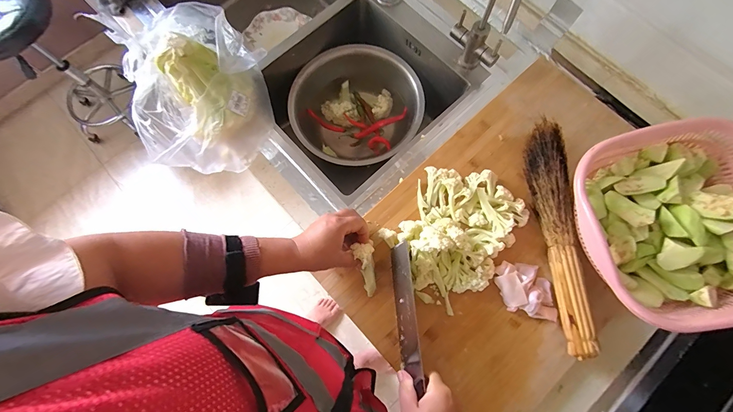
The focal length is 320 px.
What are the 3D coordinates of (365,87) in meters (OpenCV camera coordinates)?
(-0.002, -0.296, 0.811)

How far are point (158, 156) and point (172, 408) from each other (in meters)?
0.448

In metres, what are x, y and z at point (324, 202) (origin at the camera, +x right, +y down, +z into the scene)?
(-0.076, -0.006, 0.586)

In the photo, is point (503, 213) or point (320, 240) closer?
point (320, 240)

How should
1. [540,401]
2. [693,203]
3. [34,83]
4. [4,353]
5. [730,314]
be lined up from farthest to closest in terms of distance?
[34,83] > [540,401] > [693,203] > [730,314] > [4,353]

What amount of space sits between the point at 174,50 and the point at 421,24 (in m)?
0.451

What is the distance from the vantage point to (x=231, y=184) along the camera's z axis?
1495 millimetres

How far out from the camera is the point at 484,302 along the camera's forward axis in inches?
20.23

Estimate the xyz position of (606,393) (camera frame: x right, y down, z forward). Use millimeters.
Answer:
(365, 285, 493)

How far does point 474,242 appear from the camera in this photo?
0.509m

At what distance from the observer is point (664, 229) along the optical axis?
43.4cm

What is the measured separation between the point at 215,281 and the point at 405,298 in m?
0.258

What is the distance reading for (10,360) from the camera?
0.164 meters

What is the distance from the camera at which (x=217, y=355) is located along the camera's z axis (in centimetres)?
23.9

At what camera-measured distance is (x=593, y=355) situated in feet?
1.499

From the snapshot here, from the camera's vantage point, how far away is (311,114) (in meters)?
0.766

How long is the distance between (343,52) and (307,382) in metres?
0.651

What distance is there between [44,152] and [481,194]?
1.942 meters

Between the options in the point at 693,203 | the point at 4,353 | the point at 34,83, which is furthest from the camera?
the point at 34,83

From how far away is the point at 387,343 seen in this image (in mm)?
505

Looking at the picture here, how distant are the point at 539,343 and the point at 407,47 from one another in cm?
61.7

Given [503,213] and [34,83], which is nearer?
[503,213]

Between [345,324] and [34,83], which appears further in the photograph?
[34,83]
